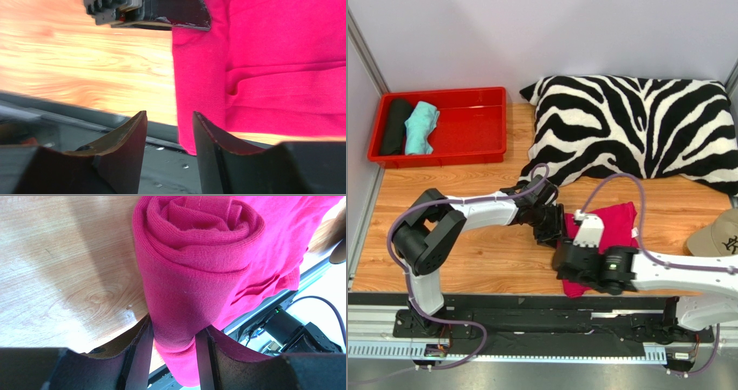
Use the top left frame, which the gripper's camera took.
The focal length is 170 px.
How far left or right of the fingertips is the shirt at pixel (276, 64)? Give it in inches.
right 4.5in
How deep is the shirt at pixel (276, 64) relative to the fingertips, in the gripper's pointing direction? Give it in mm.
approximately 62mm
